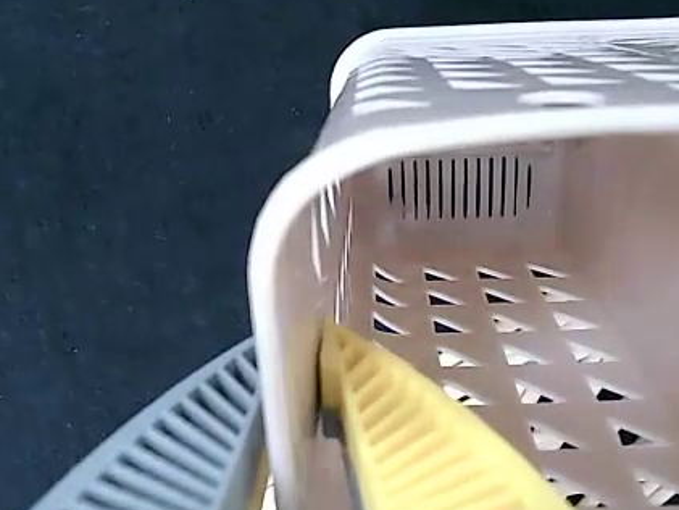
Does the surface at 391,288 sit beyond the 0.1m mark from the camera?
yep
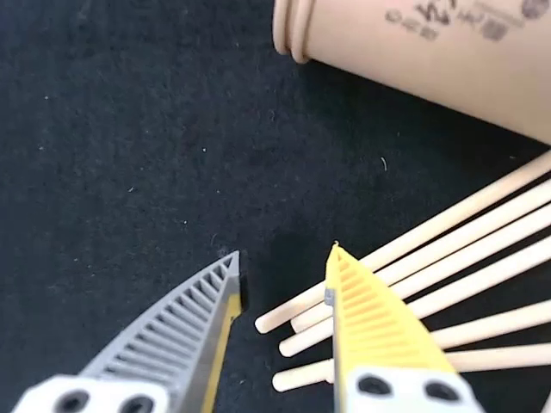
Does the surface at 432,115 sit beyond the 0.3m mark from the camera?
nope
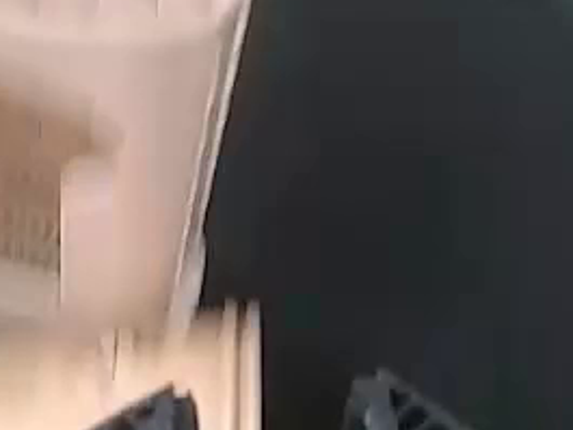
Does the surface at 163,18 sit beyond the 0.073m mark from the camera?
yep
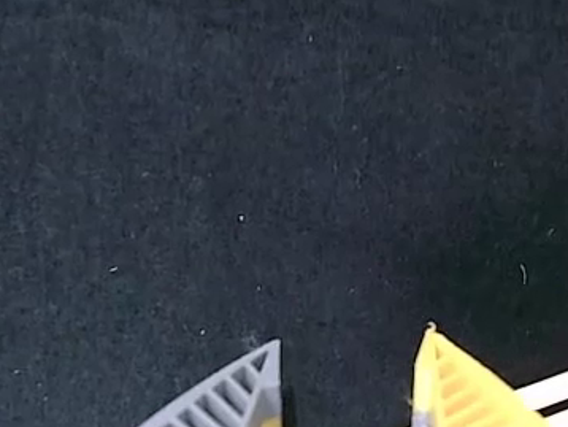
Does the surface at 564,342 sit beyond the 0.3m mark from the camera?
nope
